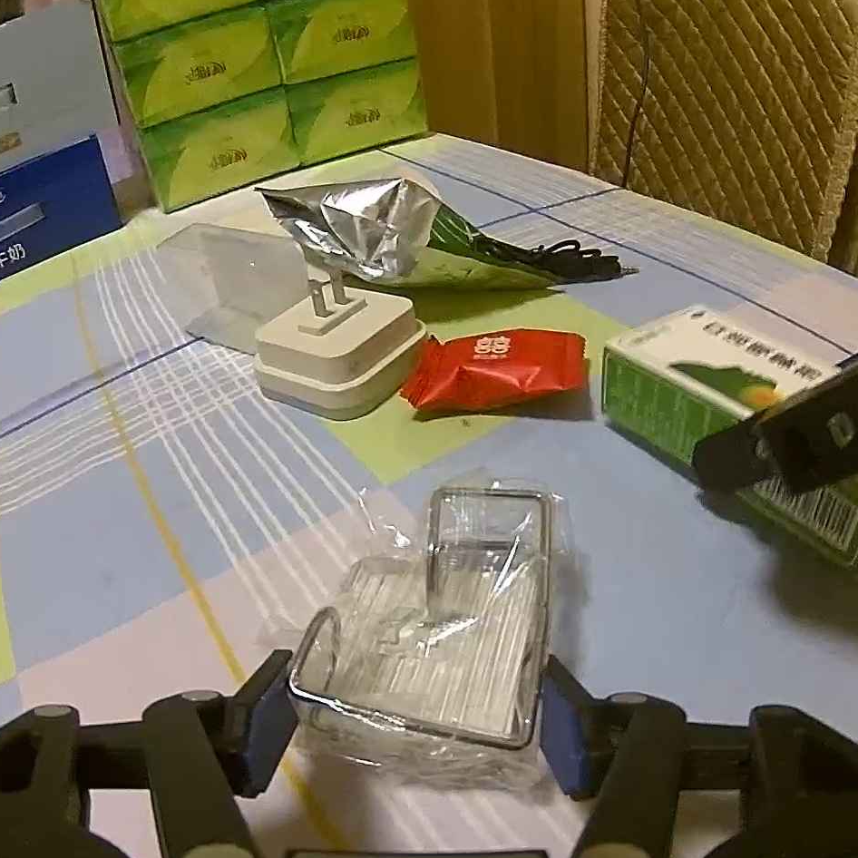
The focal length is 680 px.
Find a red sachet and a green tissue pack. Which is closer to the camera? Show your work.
Red sachet: pixel (501, 368), depth: about 25.7 cm
Green tissue pack: pixel (339, 29), depth: about 48.6 cm
Depths: 25.7 < 48.6
Closer to the camera: red sachet
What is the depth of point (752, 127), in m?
0.68
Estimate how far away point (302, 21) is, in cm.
46.6
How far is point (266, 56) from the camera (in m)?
0.47
